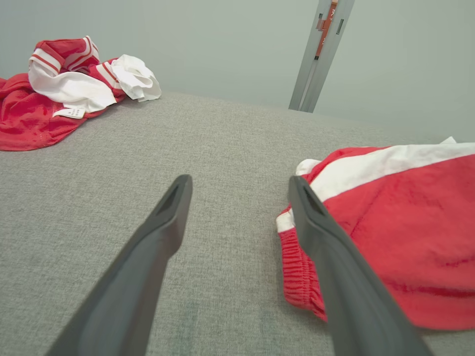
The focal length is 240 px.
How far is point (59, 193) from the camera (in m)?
0.208
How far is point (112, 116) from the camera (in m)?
0.319
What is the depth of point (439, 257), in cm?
16.0
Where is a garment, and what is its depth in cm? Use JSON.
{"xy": [456, 252], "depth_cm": 16.3}
